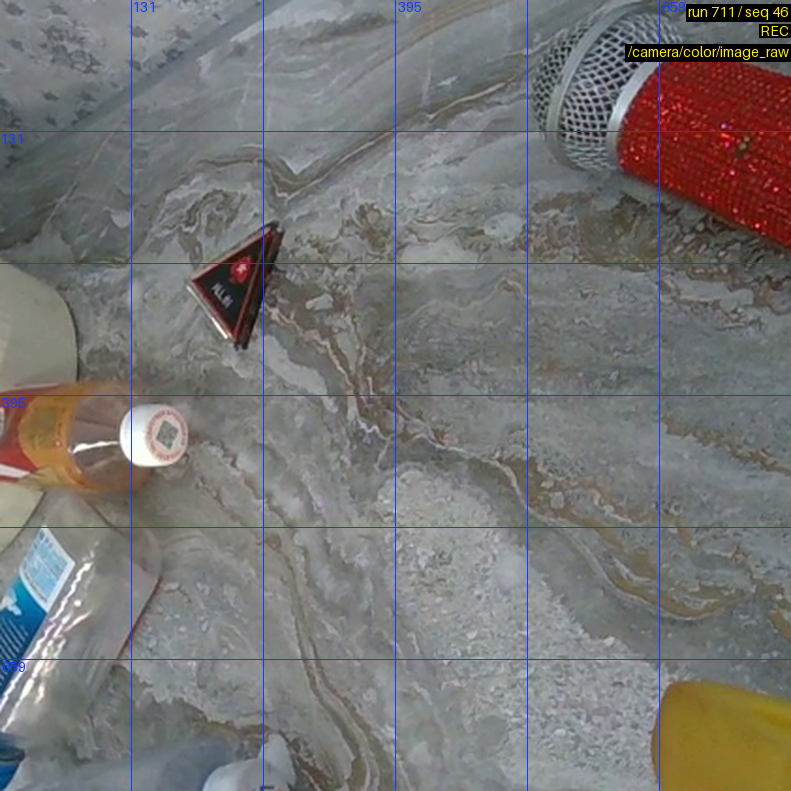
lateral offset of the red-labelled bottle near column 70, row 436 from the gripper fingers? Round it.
11 centimetres to the left
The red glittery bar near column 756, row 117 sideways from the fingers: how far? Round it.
13 centimetres to the right
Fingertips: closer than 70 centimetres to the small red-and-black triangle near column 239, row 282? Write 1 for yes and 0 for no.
1
